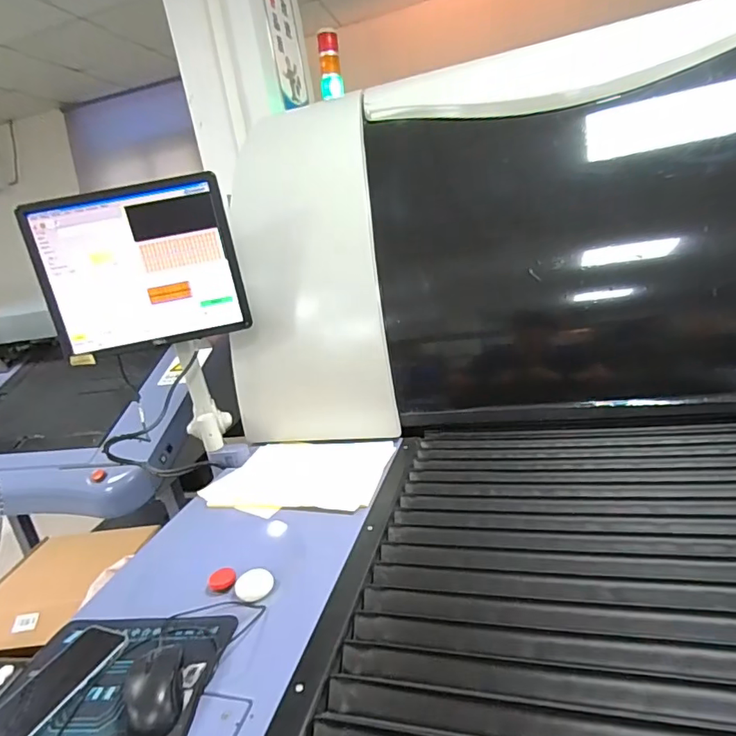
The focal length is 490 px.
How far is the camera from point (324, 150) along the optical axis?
43.73 inches

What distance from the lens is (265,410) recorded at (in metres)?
1.088

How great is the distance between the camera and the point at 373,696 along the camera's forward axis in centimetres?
50.6

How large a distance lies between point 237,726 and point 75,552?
935mm

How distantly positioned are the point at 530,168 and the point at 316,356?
1056 millimetres

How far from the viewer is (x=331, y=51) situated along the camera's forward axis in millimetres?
1639

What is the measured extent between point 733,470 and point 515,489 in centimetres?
33.8

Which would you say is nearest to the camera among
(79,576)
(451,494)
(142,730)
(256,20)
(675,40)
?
(142,730)

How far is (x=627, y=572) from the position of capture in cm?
61.0

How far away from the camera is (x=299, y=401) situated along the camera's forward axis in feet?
3.536

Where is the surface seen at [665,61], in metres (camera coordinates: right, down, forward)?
(0.573, -0.591, 0.944)

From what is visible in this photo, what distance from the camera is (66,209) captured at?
91.5 cm

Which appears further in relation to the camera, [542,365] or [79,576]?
[542,365]

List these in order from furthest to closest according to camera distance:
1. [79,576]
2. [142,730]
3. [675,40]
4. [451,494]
[79,576], [675,40], [451,494], [142,730]

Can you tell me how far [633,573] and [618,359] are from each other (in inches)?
46.14

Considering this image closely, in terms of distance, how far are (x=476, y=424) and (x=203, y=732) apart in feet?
2.414

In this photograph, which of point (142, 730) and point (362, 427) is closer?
point (142, 730)

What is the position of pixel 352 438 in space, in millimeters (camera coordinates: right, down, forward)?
(-34, 154, 1062)

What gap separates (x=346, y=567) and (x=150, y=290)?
0.641 meters

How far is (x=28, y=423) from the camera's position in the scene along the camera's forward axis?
1765mm

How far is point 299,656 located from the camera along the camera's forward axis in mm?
551

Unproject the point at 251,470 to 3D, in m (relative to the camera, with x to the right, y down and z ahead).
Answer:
(-0.235, 0.208, 0.991)

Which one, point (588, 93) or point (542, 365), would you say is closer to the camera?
point (588, 93)
